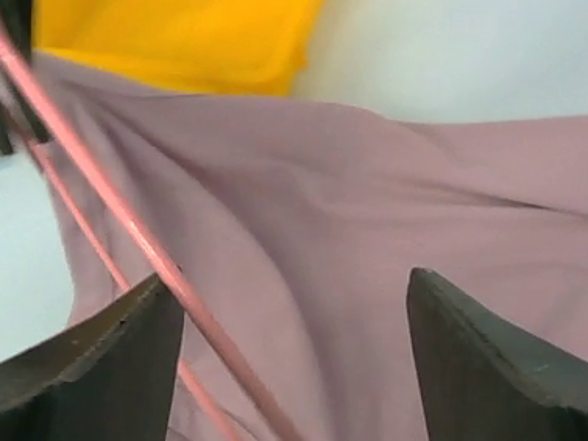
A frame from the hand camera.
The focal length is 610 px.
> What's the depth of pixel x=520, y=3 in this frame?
Around 49.8 cm
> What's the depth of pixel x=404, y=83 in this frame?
Around 47.5 cm
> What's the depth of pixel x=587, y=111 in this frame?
Around 43.3 cm
